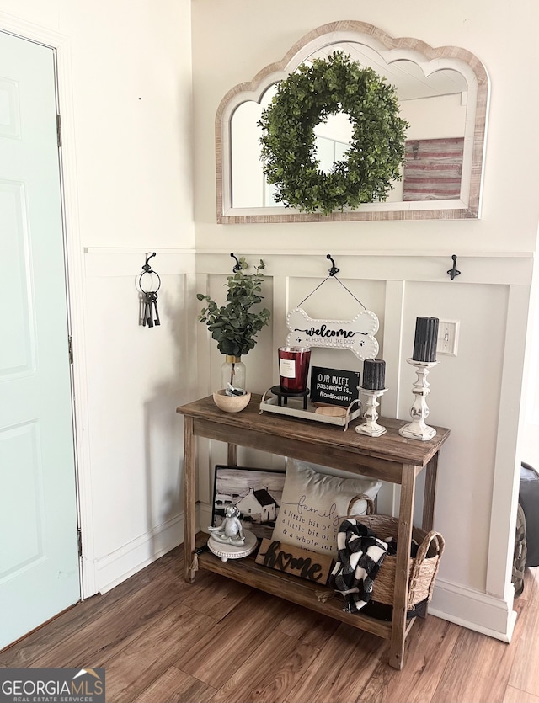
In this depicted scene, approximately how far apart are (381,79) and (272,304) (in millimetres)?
941

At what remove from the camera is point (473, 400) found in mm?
2035

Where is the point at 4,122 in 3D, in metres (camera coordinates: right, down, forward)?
(-0.84, -0.72, 1.81)

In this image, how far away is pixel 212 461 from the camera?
9.05 ft

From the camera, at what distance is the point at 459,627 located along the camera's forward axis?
214 centimetres

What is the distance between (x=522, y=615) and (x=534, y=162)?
1662 mm

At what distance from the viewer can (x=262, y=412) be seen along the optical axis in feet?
7.25

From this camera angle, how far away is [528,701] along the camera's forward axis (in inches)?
70.5

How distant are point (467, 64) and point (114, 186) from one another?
1323 mm

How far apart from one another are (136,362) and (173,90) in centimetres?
115

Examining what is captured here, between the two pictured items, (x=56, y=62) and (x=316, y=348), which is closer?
(x=56, y=62)

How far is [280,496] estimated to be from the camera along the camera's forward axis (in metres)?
2.44

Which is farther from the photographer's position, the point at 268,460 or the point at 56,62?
the point at 268,460

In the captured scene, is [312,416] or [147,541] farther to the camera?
[147,541]

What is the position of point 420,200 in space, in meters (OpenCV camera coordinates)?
(0.53, -0.53, 2.02)

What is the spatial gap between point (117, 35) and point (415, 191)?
125 centimetres

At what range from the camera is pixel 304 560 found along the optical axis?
7.28 ft

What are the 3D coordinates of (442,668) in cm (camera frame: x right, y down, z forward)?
(59, 107, 194)

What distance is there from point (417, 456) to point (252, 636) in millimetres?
930

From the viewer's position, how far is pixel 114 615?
2.20m

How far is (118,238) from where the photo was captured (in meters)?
2.25
